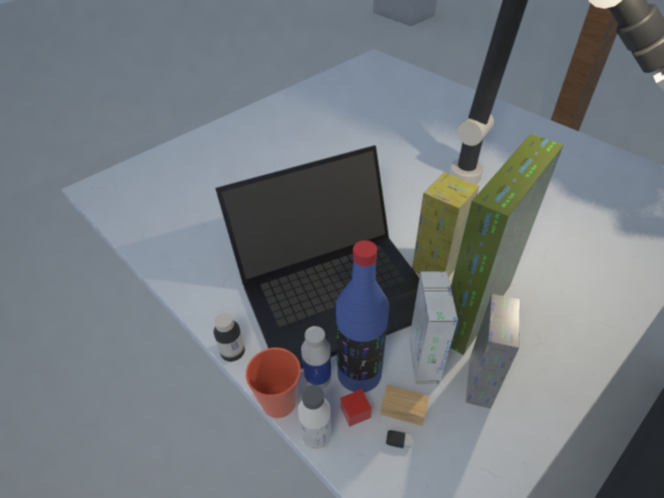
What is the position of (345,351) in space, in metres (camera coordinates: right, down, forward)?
(0.021, 0.154, 0.731)

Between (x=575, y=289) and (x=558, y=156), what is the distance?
337mm

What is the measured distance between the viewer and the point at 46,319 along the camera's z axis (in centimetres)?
169.7

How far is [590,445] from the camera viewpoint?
136.1 centimetres

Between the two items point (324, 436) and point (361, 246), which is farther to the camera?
point (324, 436)

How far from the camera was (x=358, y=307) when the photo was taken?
66.0 cm

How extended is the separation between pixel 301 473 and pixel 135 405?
1.799 feet

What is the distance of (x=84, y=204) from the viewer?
1155mm

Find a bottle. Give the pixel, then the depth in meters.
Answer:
[361,324], 0.669 meters

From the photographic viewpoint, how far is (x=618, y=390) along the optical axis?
1475 mm

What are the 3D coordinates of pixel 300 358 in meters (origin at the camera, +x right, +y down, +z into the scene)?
(-0.054, 0.189, 0.837)

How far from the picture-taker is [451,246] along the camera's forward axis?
88.9 cm

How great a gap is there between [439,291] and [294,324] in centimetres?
29.4

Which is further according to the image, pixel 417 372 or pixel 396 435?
pixel 417 372

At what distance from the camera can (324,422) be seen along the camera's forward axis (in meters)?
0.674

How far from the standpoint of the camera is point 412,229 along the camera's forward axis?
107.6cm

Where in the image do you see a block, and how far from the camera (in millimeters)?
(355, 407), 752 millimeters

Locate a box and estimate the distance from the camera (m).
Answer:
(442, 223), 0.862 m

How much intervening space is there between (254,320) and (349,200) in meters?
0.302

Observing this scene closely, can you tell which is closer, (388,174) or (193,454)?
(388,174)
